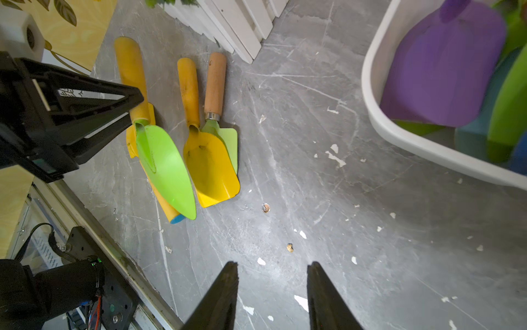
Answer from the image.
**Question:** Is the white storage box @ <484, 171> too far for the gripper's fingertips, given they can travel 30 cm at most? Write 1 for yes and 0 for no.
**Answer:** 0

**Question:** On which side of the gripper does the yellow shovel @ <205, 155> appear in the picture, right or left?
**Answer:** Left.

**Question:** Is the yellow shovel farther from or closer to the camera than the white storage box @ <484, 171>? State which.
**Answer:** Farther.

